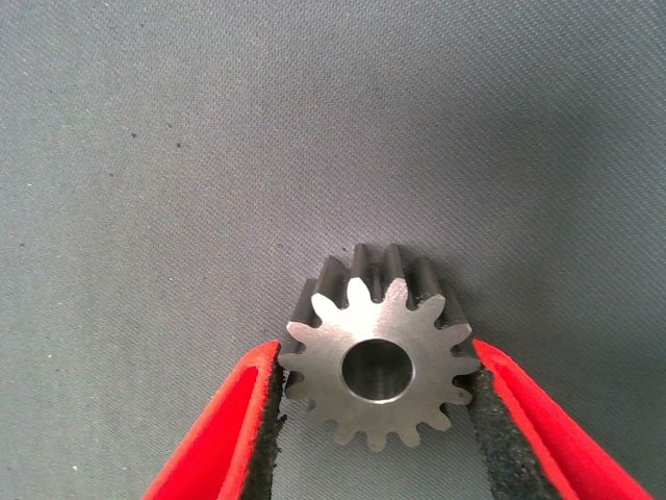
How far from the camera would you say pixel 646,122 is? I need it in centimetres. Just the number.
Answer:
8.7
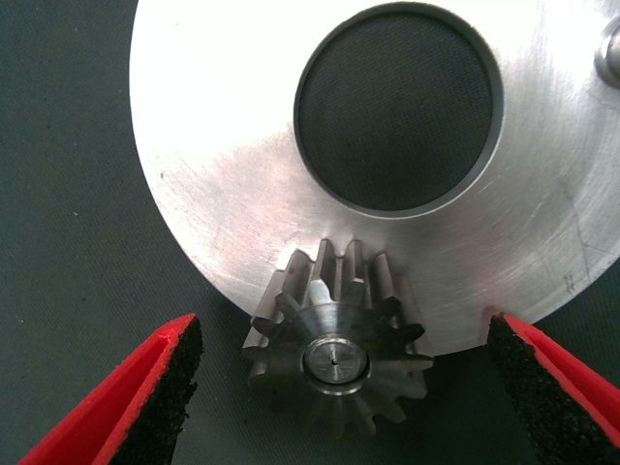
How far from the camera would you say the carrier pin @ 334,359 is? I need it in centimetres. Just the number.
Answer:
8.6
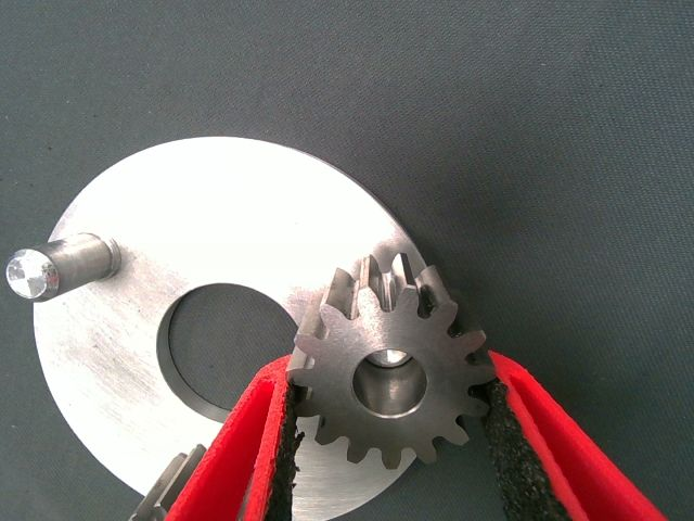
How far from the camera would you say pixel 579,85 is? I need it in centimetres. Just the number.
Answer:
11.1
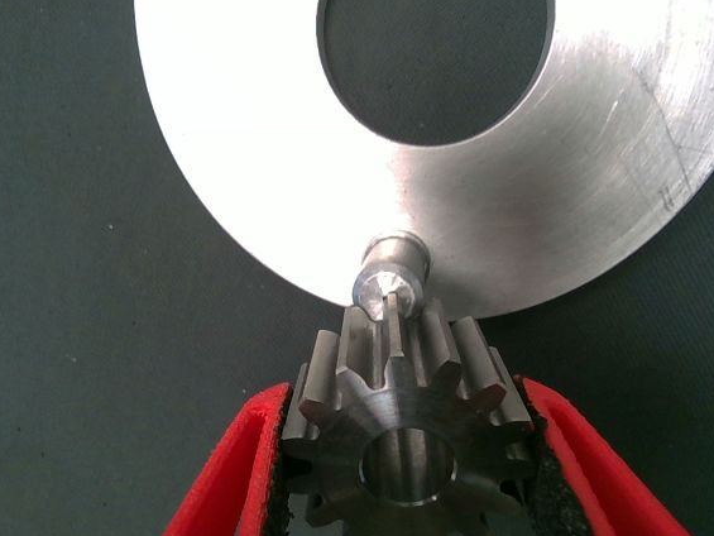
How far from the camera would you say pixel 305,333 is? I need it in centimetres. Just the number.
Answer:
13.5
